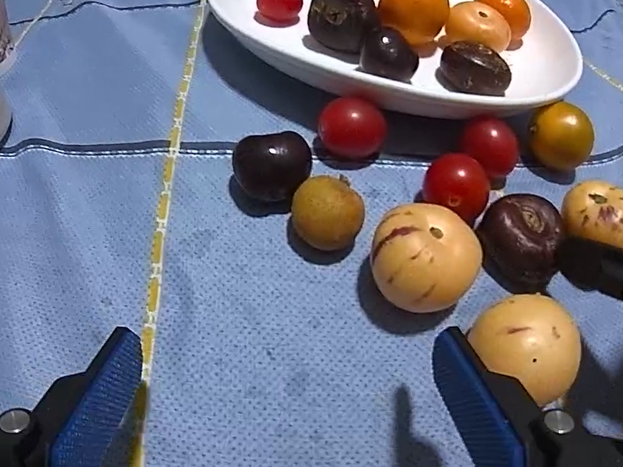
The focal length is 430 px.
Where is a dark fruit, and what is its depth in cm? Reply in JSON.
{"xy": [270, 165], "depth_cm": 16.8}
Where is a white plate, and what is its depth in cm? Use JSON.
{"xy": [548, 60], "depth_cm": 24.5}
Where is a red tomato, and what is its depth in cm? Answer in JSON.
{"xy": [454, 181], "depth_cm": 16.2}
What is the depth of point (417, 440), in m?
0.128
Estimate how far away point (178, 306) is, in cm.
15.7
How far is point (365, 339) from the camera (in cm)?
15.1
